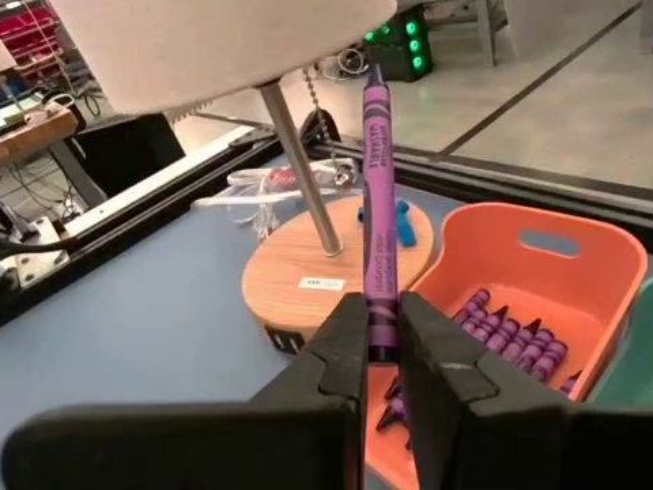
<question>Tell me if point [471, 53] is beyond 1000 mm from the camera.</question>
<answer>Yes.</answer>
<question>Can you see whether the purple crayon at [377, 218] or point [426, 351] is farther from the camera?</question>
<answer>The purple crayon at [377, 218].</answer>
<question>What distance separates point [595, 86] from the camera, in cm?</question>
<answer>Maybe 226.7 cm.</answer>
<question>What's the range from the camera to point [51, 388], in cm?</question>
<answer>That's 34.7 cm.</answer>
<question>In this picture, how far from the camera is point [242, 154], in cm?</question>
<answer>Point [242, 154] sits about 60.2 cm away.</answer>
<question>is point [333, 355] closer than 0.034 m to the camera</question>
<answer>No.</answer>
